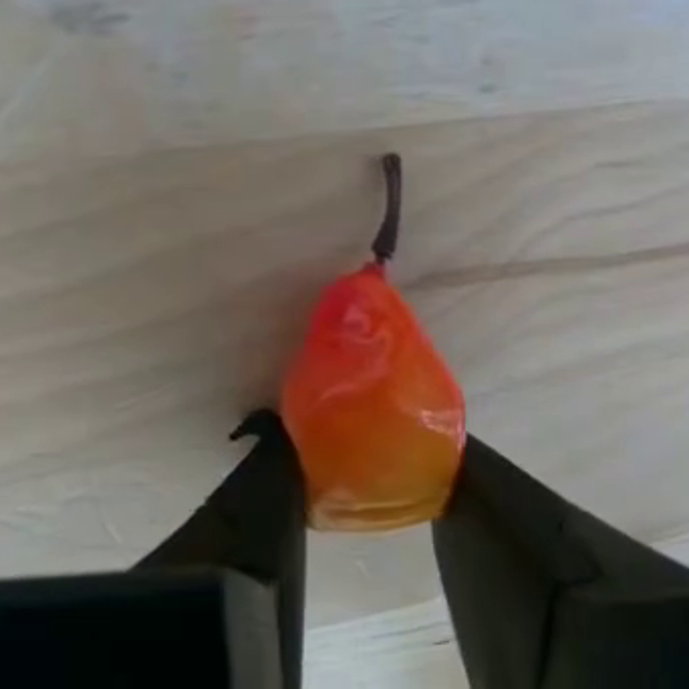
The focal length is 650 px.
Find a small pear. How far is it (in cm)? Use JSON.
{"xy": [369, 411], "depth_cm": 8.9}
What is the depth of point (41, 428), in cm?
9.7
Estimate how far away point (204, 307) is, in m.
0.10
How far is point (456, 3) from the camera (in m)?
0.09
